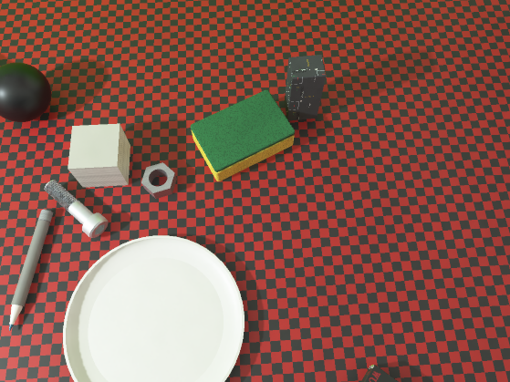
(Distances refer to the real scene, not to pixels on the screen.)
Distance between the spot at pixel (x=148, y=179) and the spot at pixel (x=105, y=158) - 5.1 centimetres
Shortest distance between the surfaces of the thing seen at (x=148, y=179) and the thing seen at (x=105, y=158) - 1.9 centimetres
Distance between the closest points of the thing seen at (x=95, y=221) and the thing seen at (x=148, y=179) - 5.2 centimetres
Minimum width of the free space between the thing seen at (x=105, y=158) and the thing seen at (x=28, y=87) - 5.6 centimetres
